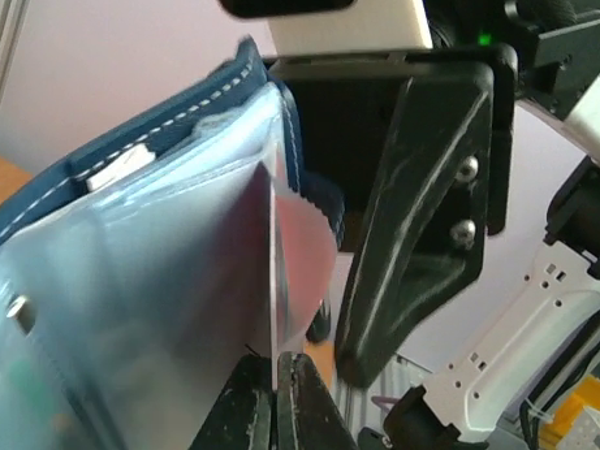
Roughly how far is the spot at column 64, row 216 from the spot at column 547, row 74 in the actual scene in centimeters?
22.8 cm
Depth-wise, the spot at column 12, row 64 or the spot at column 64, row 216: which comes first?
The spot at column 64, row 216
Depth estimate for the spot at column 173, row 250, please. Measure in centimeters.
9.4 cm
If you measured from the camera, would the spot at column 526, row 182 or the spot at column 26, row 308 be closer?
The spot at column 26, row 308
